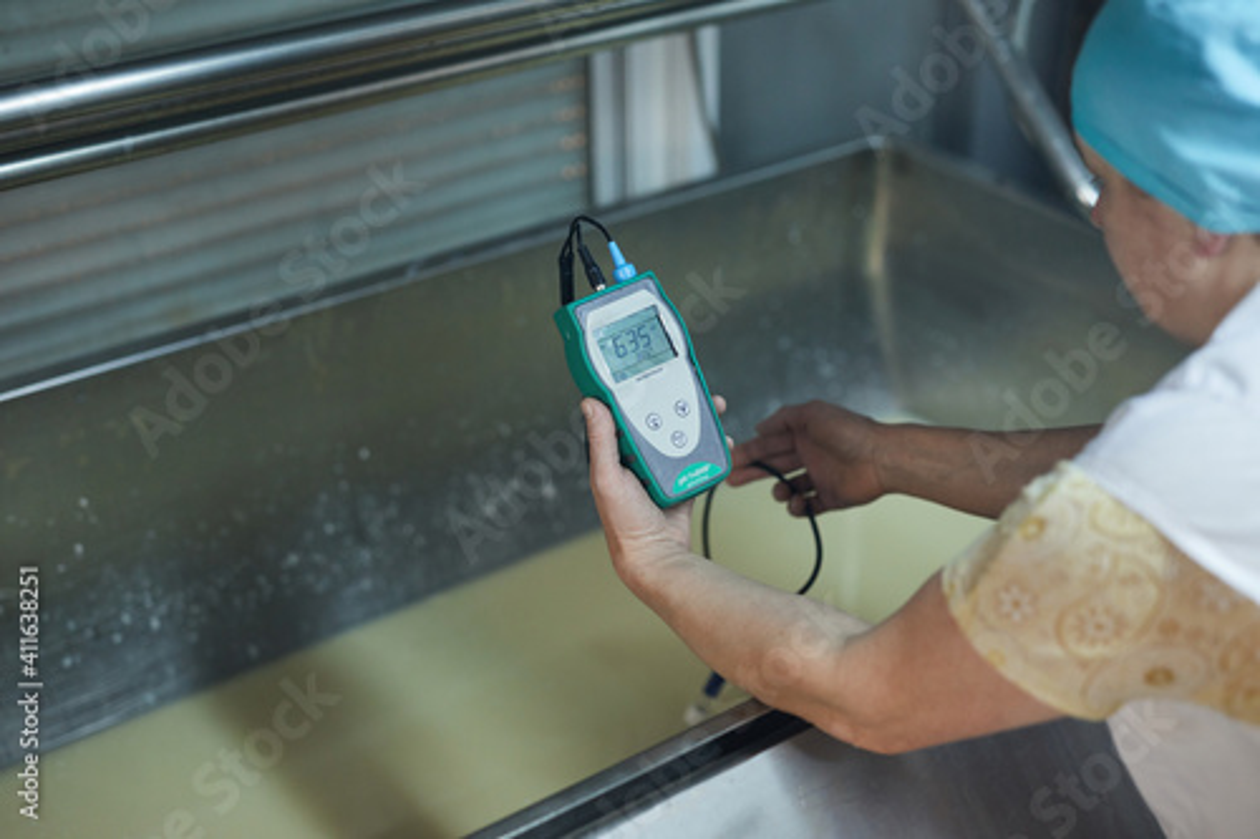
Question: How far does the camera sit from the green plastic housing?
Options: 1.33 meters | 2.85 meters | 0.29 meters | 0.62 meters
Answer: 1.33 meters

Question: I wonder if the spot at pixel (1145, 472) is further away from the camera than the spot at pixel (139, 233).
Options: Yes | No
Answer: No

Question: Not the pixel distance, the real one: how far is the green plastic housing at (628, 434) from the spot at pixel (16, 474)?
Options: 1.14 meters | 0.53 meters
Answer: 0.53 meters

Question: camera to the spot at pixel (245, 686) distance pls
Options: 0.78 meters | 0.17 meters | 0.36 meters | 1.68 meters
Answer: 1.68 meters

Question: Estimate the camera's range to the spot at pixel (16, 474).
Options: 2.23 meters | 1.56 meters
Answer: 1.56 meters

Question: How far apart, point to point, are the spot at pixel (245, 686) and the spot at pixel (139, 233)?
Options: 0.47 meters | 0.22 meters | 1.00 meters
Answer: 0.47 meters

